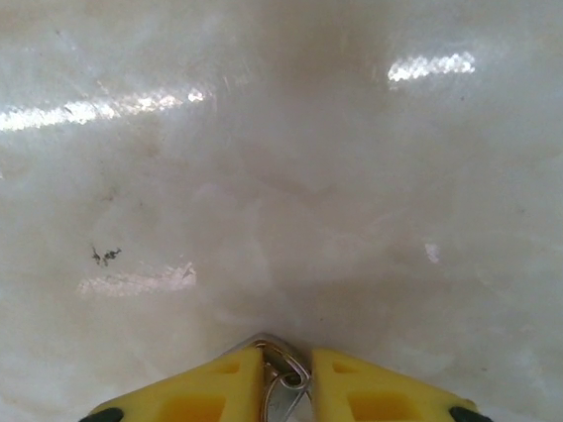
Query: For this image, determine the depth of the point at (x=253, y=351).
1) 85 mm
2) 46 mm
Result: 1) 85 mm
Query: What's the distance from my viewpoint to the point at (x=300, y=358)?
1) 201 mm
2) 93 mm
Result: 2) 93 mm
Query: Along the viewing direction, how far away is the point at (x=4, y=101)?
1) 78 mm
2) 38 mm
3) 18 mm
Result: 1) 78 mm
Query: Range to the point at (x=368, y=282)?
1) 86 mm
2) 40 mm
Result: 1) 86 mm
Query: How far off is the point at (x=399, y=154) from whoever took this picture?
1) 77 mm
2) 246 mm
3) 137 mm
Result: 1) 77 mm
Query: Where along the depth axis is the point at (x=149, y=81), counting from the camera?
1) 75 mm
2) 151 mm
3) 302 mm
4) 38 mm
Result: 1) 75 mm
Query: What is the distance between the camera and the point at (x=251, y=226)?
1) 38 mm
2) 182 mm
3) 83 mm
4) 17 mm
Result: 3) 83 mm
